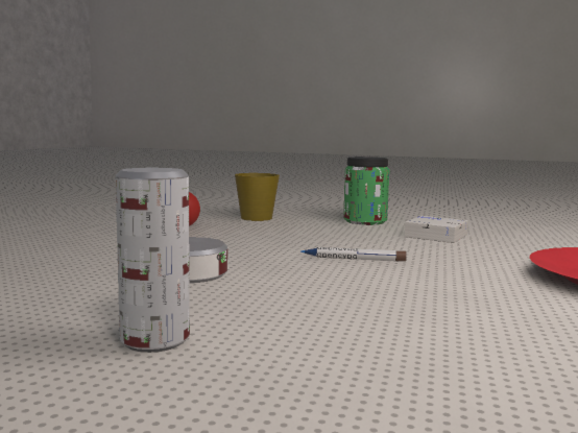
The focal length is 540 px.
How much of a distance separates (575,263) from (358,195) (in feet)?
1.23

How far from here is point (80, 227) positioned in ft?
2.91

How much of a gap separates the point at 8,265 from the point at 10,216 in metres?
0.38

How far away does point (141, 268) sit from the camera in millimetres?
393

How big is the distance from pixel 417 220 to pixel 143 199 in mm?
573

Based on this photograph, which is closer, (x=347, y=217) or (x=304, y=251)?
(x=304, y=251)

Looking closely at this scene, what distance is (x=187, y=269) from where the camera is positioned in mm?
417

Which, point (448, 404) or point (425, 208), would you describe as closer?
point (448, 404)

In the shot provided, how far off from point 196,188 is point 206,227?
0.60m

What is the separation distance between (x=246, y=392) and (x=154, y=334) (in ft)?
0.30

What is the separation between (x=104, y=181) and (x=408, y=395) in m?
1.44

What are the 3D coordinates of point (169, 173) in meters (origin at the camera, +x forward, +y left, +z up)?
(0.392, 0.086, 0.031)

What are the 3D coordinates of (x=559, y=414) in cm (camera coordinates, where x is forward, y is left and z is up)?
(32.8, -16.2, -11.9)

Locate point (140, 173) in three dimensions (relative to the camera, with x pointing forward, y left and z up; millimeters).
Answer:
(386, 105, 30)

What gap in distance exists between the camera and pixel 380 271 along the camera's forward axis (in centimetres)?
64.9

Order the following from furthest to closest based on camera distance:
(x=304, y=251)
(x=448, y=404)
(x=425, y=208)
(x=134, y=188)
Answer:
(x=425, y=208), (x=304, y=251), (x=134, y=188), (x=448, y=404)

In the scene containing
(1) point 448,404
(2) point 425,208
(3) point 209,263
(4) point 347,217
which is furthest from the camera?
(2) point 425,208

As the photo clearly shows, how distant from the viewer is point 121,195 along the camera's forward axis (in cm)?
39.2

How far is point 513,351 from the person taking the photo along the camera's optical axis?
1.383ft

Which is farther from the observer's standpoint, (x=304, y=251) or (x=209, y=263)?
(x=304, y=251)

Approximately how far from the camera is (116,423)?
0.31m

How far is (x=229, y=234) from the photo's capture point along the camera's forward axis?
0.86m

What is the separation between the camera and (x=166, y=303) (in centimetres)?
40.2
